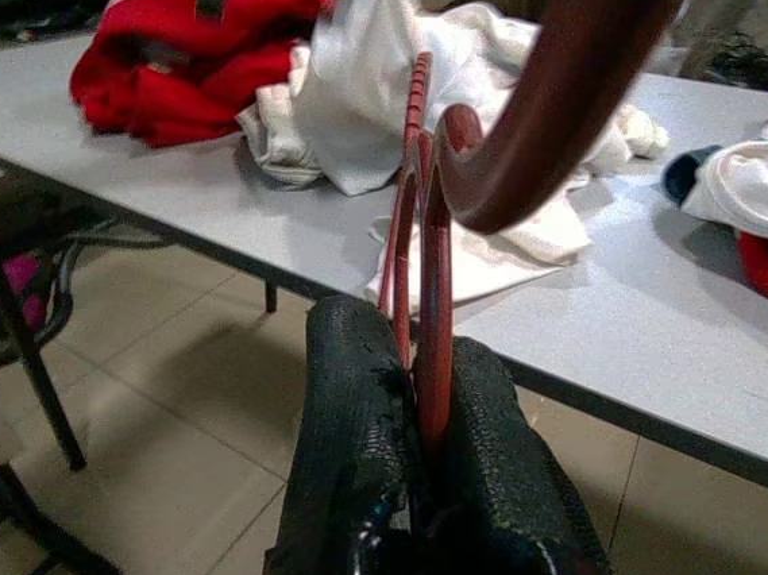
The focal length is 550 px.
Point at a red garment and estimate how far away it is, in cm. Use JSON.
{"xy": [186, 97], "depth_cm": 47.6}
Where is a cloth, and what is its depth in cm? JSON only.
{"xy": [748, 188], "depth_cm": 31.4}
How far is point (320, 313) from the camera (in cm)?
8.1
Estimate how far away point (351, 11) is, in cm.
43.2
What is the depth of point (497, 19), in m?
0.416
